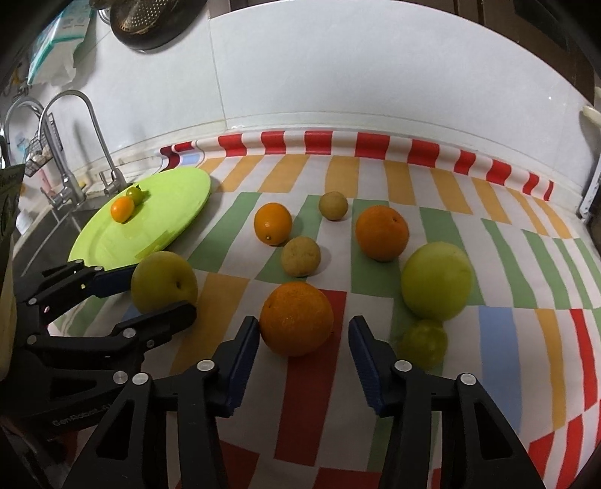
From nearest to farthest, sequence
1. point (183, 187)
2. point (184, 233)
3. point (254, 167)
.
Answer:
1. point (184, 233)
2. point (183, 187)
3. point (254, 167)

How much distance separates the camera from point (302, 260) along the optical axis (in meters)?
0.153

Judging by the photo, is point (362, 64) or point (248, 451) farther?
point (362, 64)

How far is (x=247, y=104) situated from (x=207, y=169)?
0.119 metres

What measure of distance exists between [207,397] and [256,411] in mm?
58

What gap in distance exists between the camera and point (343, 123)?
0.285m

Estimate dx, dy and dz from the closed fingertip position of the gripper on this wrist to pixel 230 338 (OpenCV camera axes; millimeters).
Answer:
(-47, 14, 6)

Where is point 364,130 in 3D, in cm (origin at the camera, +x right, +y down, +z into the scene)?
(8.3, -17.5, 27.4)

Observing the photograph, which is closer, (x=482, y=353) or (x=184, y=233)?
(x=482, y=353)

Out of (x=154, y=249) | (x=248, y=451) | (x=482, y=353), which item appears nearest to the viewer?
(x=248, y=451)

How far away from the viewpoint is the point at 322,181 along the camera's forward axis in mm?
258

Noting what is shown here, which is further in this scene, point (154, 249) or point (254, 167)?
point (254, 167)

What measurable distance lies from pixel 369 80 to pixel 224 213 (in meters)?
0.254

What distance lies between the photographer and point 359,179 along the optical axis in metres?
0.256

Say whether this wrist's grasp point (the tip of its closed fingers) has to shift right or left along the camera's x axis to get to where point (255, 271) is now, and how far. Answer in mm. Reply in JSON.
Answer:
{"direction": "left", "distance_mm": 38}

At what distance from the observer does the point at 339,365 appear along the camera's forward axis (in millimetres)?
121

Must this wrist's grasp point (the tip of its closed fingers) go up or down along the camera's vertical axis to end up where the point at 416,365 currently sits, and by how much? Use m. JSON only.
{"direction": "down", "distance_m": 0.020}

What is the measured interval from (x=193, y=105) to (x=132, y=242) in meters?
0.255

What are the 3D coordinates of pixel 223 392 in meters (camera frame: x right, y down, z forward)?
(-0.027, 0.045, 0.066)

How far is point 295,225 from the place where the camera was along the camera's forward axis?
206 millimetres

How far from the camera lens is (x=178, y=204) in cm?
24.2

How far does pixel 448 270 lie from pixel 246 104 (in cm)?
34.3

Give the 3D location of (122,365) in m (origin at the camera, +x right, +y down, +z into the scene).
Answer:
(-0.079, 0.046, 0.070)

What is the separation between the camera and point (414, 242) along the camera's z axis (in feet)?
0.598

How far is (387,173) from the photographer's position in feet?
0.870

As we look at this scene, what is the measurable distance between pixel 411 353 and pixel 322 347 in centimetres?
5.2

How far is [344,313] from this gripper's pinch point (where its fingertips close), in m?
0.029
